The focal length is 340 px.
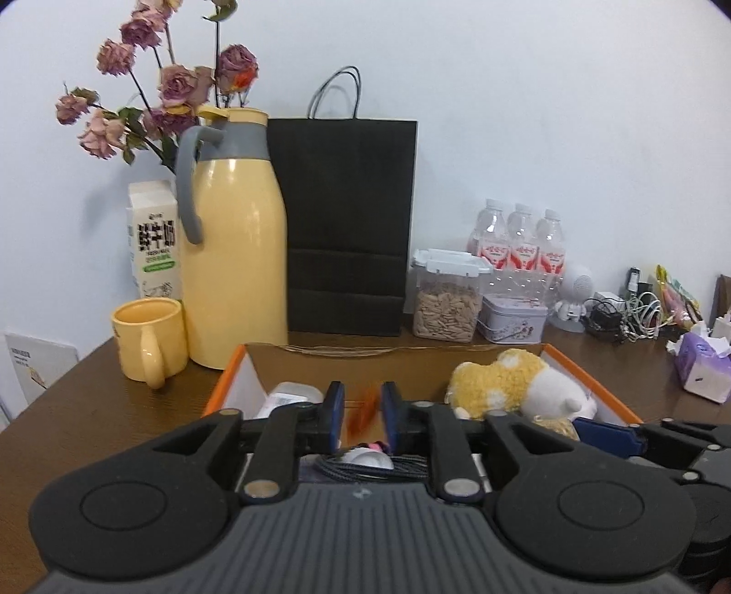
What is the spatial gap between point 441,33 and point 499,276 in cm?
46.9

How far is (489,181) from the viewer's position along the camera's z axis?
56.4 cm

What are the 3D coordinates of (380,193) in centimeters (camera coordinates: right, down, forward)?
(2.4, -15.8, 46.6)

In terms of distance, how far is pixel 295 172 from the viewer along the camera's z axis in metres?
0.47

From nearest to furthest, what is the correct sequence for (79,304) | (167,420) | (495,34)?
1. (167,420)
2. (495,34)
3. (79,304)

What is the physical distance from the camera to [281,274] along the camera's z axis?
16.34 inches

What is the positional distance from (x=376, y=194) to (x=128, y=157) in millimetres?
377

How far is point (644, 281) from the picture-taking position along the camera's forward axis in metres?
0.63

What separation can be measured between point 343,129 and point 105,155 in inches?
13.64

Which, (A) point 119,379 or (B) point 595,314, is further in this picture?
(B) point 595,314

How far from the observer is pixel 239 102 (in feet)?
1.26

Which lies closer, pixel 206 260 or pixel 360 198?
pixel 206 260

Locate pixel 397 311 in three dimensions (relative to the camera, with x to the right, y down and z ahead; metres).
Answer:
(0.052, 0.010, 0.516)

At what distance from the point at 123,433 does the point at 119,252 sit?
19.82 inches

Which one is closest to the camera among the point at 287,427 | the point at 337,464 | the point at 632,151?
the point at 287,427

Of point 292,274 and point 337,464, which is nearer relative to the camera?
point 337,464

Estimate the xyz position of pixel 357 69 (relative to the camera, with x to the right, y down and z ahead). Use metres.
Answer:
(-0.010, -0.414, 0.495)

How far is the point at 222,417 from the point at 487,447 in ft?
0.25

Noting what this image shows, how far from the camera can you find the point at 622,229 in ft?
1.94

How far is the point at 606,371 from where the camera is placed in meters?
0.43

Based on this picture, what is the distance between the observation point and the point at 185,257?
35.2cm

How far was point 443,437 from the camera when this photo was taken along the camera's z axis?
8.1 cm

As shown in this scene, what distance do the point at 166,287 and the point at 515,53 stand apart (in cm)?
74.4
